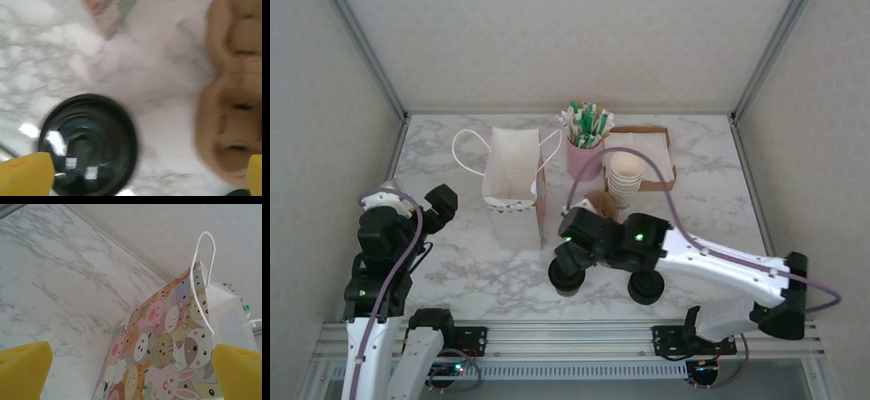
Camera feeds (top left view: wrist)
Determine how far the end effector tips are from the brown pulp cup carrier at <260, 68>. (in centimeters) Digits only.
17.8
